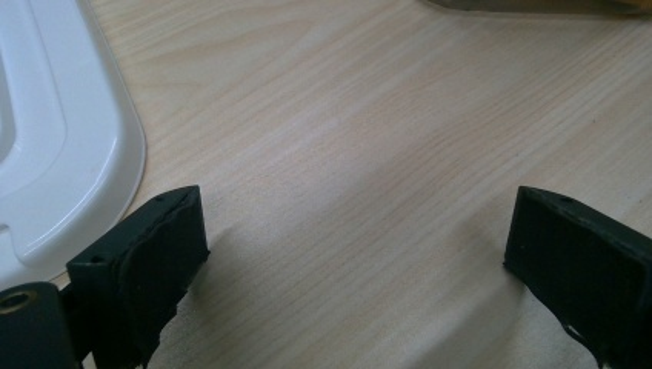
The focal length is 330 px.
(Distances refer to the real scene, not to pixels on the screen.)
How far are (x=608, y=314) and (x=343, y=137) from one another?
85 mm

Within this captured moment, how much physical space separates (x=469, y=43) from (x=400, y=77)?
3.6cm

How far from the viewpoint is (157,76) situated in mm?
134

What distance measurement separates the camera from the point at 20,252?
0.090 m

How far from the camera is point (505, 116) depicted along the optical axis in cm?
12.3

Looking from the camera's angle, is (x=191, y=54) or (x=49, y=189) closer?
(x=49, y=189)

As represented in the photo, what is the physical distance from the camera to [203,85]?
0.430 feet

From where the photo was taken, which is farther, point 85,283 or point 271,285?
point 271,285

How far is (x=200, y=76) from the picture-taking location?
0.133 metres

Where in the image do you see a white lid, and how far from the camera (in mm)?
(53, 154), 110 mm

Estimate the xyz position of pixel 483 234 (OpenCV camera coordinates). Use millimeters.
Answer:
(49, 15, 104)

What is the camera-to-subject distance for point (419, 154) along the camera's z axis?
0.116m

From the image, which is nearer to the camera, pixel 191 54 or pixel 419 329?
pixel 419 329

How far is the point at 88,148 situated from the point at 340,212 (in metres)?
0.082

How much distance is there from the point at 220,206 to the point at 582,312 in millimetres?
97

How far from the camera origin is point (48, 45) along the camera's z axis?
12.7 centimetres

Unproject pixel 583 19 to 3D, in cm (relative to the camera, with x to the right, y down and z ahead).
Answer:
(11.3, -7.3, 14.5)

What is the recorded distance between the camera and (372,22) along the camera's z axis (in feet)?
0.477
